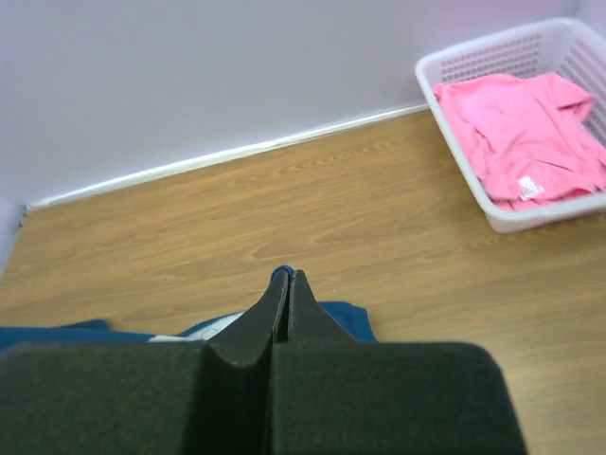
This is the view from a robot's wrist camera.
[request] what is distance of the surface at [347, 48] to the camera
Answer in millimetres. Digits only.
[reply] 617
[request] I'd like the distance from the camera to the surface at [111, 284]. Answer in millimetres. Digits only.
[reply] 672
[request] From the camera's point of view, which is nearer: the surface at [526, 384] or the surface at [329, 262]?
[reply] surface at [526, 384]
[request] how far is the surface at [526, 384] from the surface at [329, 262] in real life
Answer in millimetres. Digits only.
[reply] 301
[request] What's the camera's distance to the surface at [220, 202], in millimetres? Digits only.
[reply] 712
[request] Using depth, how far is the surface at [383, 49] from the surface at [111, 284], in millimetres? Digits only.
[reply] 632
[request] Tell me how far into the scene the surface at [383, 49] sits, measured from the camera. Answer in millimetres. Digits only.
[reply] 623
